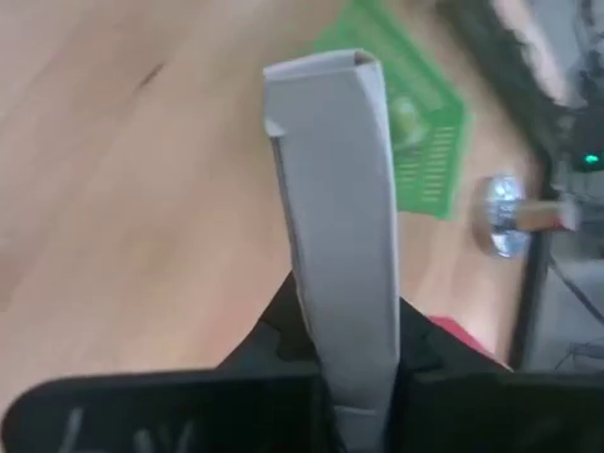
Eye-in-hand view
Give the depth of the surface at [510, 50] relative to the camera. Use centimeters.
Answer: Around 47.0 cm.
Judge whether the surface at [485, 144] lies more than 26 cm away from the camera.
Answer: Yes.
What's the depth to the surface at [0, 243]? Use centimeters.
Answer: Around 18.0 cm.
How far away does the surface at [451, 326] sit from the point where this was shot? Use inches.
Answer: Around 11.8 in.
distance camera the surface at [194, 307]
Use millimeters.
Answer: Around 240 mm.
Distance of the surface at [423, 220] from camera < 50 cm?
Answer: Yes.
